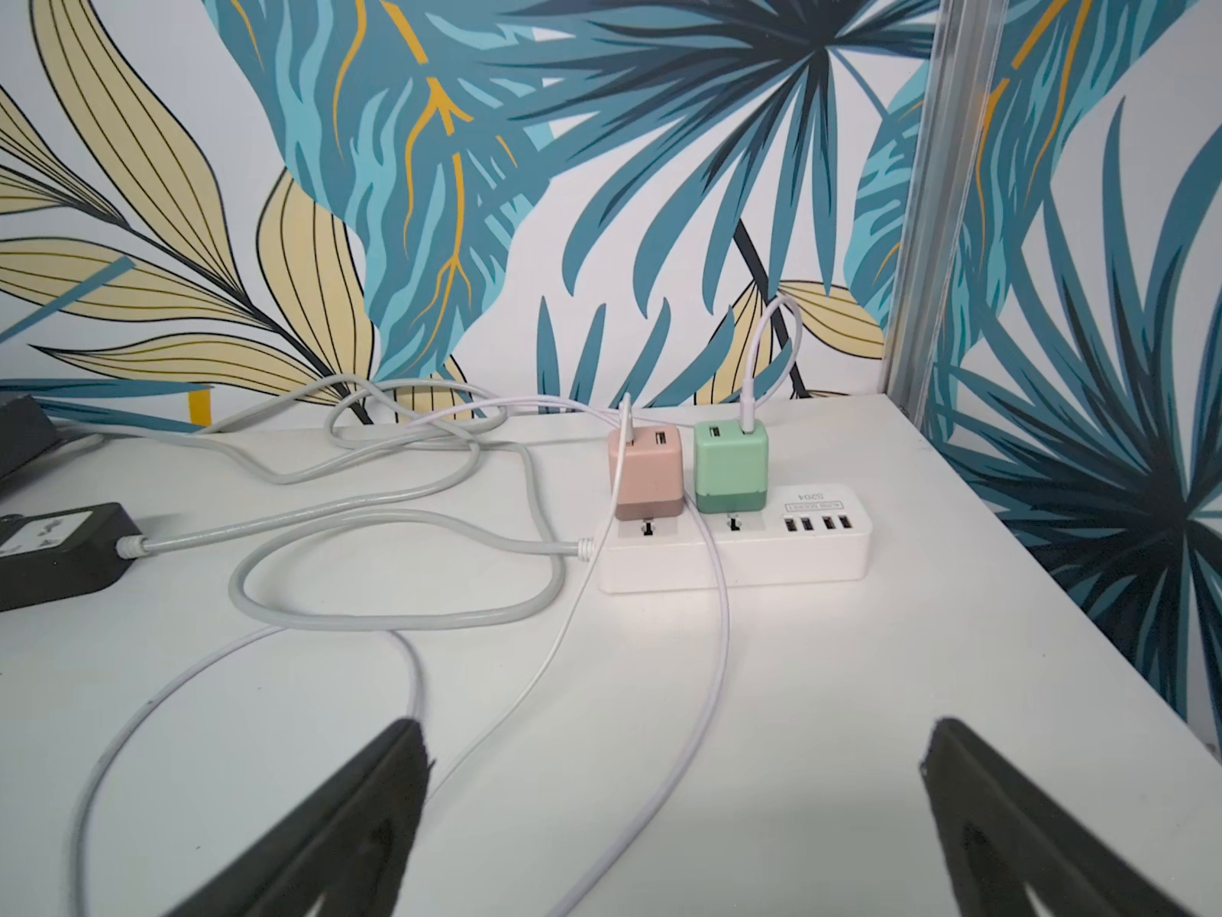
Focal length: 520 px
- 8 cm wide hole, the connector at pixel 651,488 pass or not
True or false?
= True
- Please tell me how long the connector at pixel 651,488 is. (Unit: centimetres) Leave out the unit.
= 5.1
